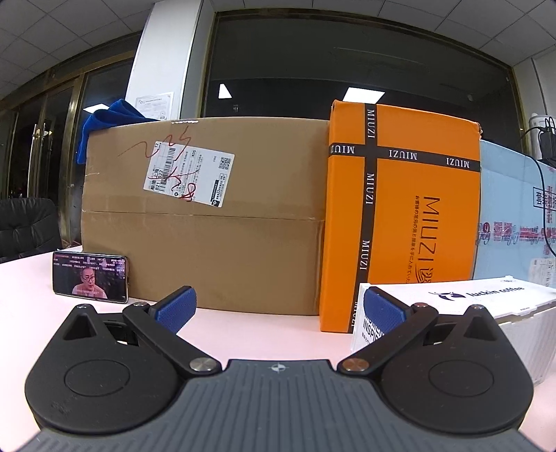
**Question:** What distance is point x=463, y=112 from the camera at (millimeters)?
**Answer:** 2792 millimeters

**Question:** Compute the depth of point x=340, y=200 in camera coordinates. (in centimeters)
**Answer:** 29.4 centimeters

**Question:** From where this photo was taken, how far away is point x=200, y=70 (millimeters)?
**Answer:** 1757 millimeters

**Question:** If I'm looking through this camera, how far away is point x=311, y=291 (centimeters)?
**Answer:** 36.4 centimeters

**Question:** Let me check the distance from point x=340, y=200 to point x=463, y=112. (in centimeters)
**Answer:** 395.3 centimeters

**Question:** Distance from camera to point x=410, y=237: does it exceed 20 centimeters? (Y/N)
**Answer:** Y

